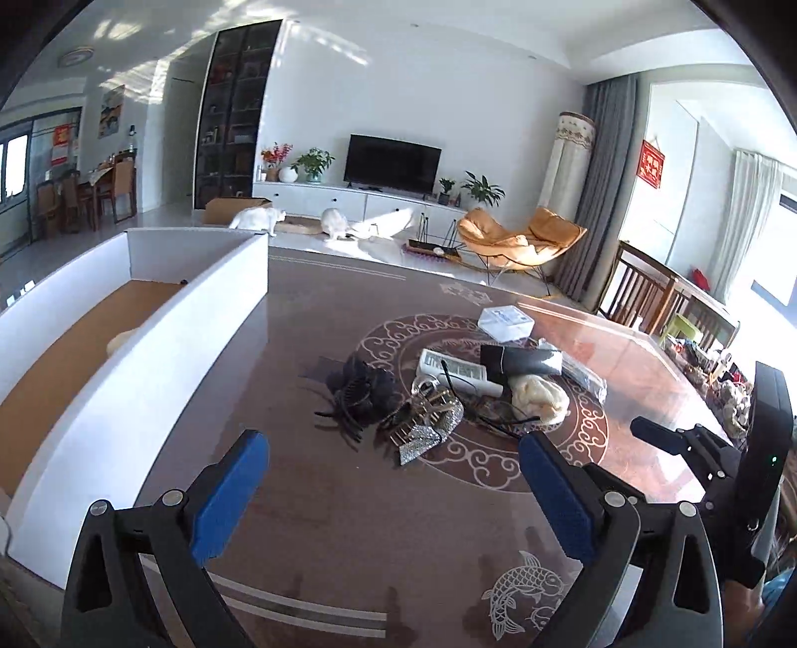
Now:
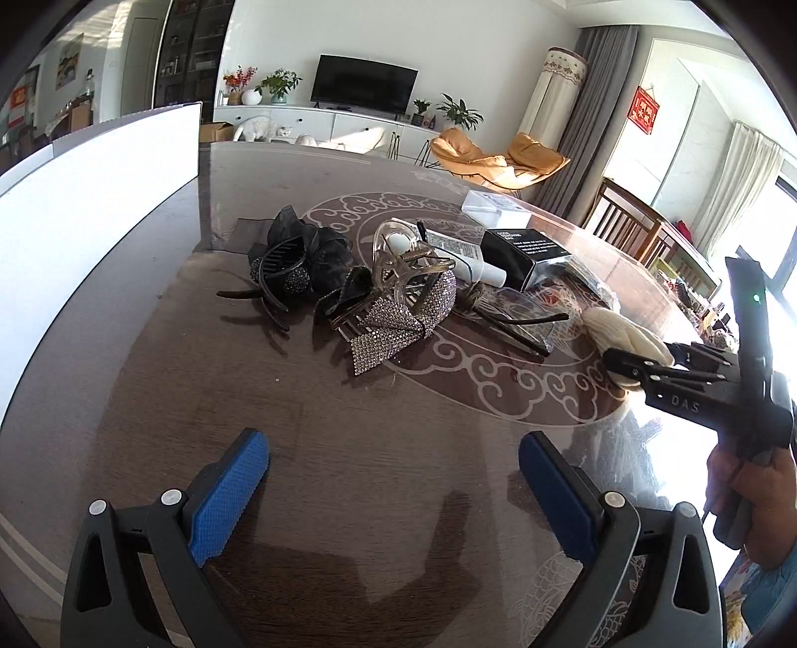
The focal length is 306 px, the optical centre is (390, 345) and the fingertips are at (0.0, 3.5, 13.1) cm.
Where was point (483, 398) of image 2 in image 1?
[476, 477]
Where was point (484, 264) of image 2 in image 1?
[487, 382]
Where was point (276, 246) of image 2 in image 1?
[350, 382]
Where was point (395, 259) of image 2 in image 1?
[425, 402]
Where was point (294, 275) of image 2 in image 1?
[363, 404]
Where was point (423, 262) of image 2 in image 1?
[442, 400]
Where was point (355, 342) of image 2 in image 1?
[402, 448]
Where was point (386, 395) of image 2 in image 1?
[417, 477]
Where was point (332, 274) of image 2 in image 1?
[384, 398]
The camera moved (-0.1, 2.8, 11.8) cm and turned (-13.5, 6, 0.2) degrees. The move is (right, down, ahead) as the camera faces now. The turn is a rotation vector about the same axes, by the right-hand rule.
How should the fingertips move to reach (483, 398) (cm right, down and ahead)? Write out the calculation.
Match in image 1: (476, 477)
Lens distortion: too large to triangulate
Depth ≈ 16.5 cm
Right of the camera ≈ 5.2 cm
Down from the camera ≈ 3.0 cm
From the fingertips = (right, down, depth) - fingertips = (5.2, 3.0, 16.5) - (0.0, 3.5, 13.1) = (5.2, -0.5, 3.4) cm
Would the fingertips close on that exact spot? no
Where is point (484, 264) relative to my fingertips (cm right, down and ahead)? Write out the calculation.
Match in image 1: (487, 382)
Lens distortion: too large to triangulate
Depth ≈ 24.1 cm
Right of the camera ≈ 7.9 cm
Down from the camera ≈ -6.7 cm
From the fingertips = (right, down, depth) - fingertips = (7.9, -6.7, 24.1) - (0.0, 3.5, 13.1) = (7.9, -10.2, 11.0) cm
Would the fingertips close on that exact spot? no
